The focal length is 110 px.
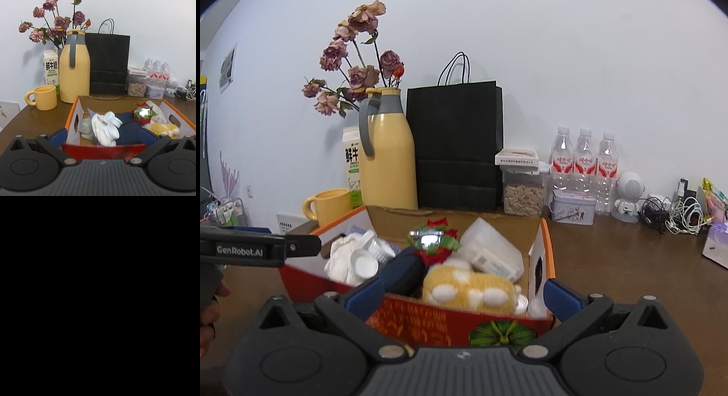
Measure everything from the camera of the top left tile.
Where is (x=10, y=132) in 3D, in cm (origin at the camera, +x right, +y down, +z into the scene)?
(-28.1, 10.8, 26.8)

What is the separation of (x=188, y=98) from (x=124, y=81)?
0.528 m

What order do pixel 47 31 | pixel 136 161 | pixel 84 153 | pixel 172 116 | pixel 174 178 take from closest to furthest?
pixel 174 178
pixel 136 161
pixel 84 153
pixel 172 116
pixel 47 31

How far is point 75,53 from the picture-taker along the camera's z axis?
1.253ft

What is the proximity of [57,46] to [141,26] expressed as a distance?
0.523 m

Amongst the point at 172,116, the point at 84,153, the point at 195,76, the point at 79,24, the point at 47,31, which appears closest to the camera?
the point at 84,153

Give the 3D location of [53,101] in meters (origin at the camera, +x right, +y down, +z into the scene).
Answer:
(-0.179, 0.012, 0.430)

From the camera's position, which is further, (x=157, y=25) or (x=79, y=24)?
(x=157, y=25)

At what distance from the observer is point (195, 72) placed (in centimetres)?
65.7

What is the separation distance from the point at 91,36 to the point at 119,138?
509mm

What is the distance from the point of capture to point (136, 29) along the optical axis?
58.3cm

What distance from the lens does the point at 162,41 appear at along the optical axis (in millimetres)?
599

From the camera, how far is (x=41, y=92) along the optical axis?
0.386 meters

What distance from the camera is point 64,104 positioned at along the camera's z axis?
47.7 centimetres

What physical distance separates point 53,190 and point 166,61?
847mm

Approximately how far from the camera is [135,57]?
65.5 cm

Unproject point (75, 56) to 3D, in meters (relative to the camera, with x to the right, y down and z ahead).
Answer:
(-0.085, -0.152, 0.391)

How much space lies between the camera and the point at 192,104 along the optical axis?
0.549 metres

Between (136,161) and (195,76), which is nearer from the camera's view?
(136,161)

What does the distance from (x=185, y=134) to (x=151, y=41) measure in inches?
23.84

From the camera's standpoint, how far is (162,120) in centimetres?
31.0

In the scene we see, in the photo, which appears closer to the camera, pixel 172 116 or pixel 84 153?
pixel 84 153

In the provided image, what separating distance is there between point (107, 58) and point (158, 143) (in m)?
0.543
